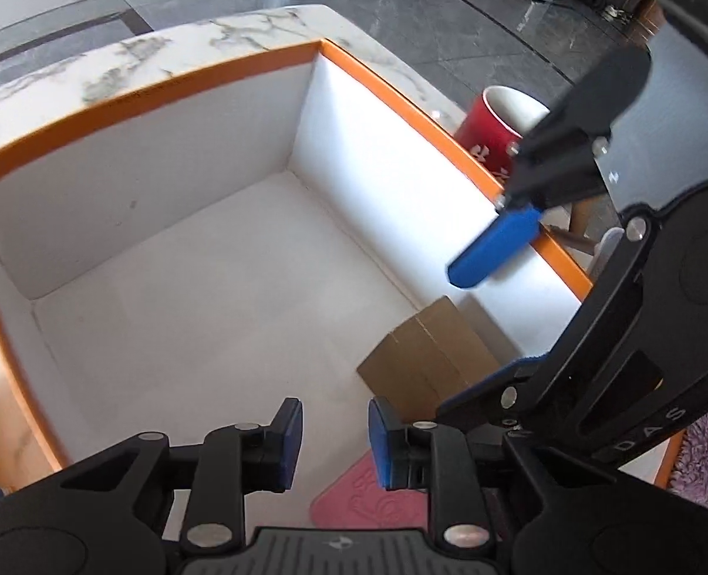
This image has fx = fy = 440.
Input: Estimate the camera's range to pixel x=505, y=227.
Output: 17.4 cm.
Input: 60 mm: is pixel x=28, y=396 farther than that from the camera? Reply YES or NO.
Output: YES.
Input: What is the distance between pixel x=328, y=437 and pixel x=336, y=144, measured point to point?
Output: 17.5 cm.
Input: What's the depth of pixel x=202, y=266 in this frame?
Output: 25.3 cm.
